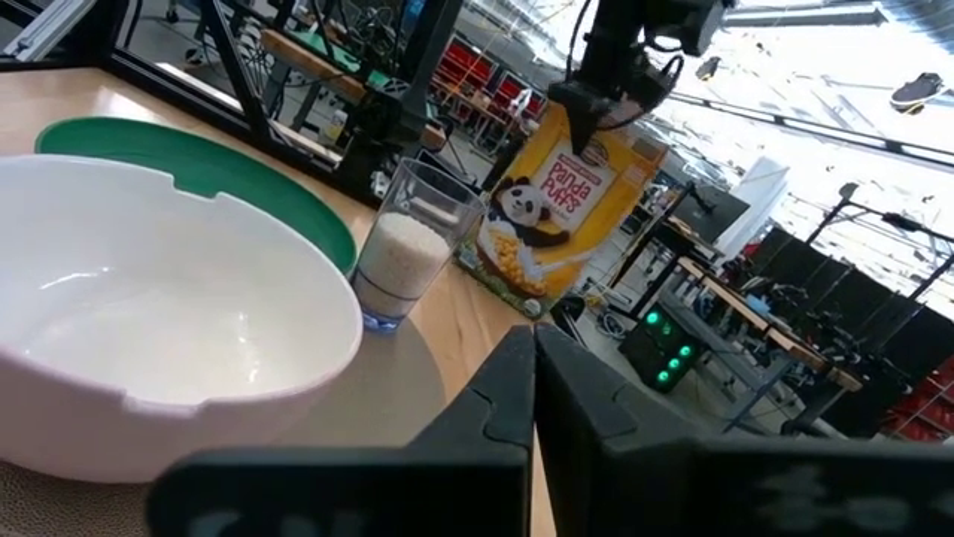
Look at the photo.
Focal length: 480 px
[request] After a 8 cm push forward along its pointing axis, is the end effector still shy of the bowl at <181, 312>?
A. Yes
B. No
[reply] A.
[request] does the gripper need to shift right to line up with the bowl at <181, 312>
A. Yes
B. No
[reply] B.
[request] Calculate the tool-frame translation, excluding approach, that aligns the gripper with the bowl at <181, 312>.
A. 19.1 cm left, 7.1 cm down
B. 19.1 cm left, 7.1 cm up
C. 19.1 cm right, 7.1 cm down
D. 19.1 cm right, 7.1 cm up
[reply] A.
